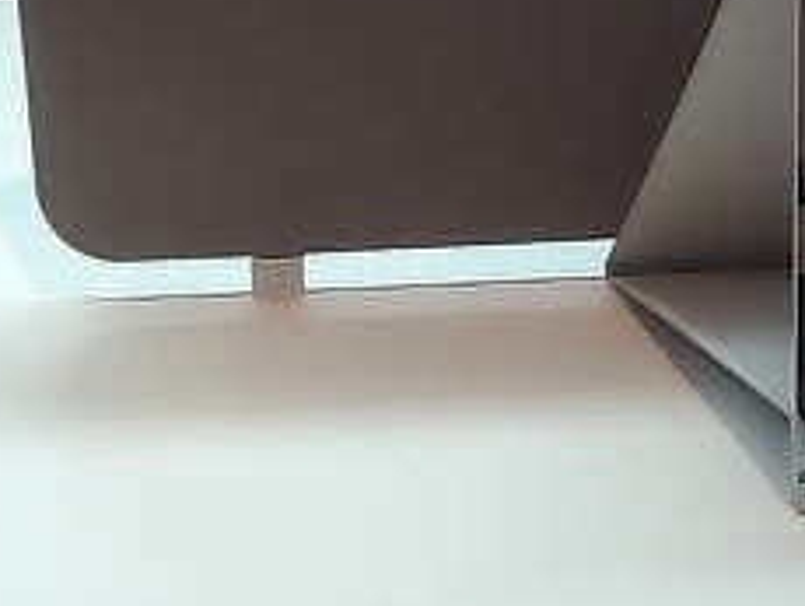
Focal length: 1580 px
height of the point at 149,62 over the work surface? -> 10.8cm.
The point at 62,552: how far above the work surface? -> 0.0cm.
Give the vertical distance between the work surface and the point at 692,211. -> 5.0cm.
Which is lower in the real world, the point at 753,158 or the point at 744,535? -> The point at 744,535.
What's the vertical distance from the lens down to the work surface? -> 24.6cm.
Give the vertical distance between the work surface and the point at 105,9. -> 12.9cm.
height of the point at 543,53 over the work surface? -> 10.4cm.
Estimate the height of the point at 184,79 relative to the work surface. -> 10.0cm.
